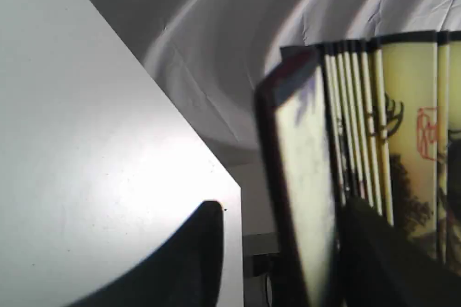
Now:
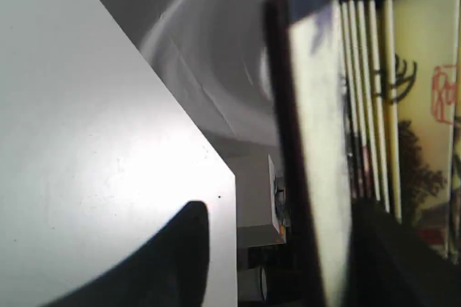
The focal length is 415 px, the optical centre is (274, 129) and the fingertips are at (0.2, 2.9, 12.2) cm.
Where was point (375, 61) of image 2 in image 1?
[368, 104]
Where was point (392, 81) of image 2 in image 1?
[383, 122]
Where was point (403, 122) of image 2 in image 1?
[394, 155]
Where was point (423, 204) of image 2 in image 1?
[413, 232]
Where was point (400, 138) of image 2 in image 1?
[391, 172]
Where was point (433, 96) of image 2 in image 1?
[418, 134]
